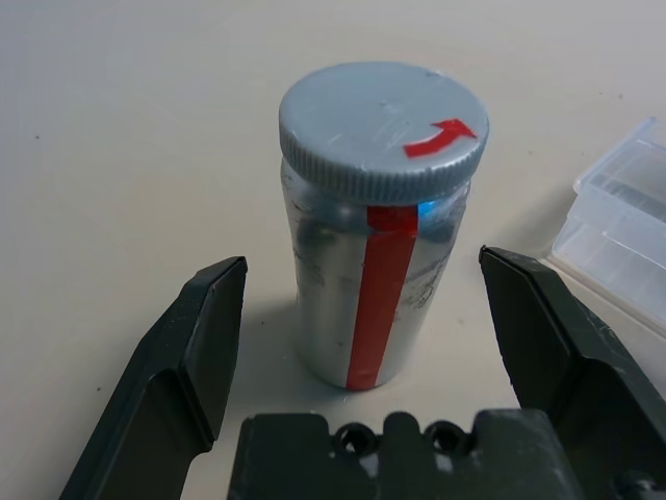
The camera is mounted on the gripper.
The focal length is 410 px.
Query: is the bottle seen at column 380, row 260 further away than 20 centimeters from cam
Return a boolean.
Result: False
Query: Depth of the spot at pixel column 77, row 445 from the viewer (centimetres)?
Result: Looking through the camera, the spot at pixel column 77, row 445 is about 14.6 centimeters away.
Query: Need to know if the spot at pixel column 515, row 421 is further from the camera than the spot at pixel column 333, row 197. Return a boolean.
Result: False
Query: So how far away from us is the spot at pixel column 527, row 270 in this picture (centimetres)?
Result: The spot at pixel column 527, row 270 sits 10.0 centimeters from the camera.
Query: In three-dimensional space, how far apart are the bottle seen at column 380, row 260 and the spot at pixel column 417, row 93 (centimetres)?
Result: The actual distance between the bottle seen at column 380, row 260 and the spot at pixel column 417, row 93 is close to 4.0 centimeters.
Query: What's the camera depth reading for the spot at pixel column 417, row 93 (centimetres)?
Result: Along the camera's viewing axis, the spot at pixel column 417, row 93 is 9.4 centimeters out.
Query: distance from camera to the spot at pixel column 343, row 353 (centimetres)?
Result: The spot at pixel column 343, row 353 sits 14.0 centimeters from the camera.
